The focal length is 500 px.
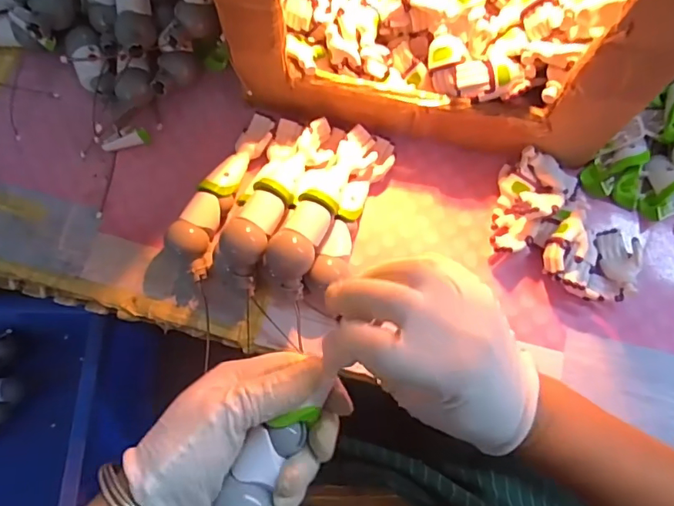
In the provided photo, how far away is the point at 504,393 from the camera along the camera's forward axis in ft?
0.909

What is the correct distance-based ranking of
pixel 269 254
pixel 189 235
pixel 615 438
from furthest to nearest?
pixel 189 235 → pixel 269 254 → pixel 615 438

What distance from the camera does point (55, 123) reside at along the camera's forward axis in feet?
1.512

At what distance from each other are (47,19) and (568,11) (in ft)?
1.408

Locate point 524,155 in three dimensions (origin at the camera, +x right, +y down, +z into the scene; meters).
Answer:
(0.158, -0.083, 0.431)

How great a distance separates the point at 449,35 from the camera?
391mm

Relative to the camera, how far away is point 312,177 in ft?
1.334

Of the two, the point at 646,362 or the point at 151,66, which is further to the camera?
the point at 151,66

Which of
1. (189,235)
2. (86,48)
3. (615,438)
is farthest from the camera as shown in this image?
(86,48)

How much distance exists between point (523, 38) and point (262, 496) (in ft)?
1.195

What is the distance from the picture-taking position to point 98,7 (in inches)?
17.33

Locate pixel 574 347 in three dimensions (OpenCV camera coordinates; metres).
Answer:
(0.189, 0.075, 0.413)

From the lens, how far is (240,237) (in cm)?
37.2

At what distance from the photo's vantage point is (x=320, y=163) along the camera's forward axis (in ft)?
1.430

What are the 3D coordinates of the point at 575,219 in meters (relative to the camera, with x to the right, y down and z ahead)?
(0.186, -0.027, 0.404)

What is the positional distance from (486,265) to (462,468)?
0.190 meters

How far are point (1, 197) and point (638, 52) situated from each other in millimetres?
513

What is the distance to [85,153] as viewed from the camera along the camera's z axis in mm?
456

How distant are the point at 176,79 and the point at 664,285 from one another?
0.452m

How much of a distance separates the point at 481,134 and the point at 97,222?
1.129 ft

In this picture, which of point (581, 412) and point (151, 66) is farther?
point (151, 66)

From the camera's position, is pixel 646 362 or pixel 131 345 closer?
pixel 646 362

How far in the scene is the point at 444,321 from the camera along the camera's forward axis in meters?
0.264
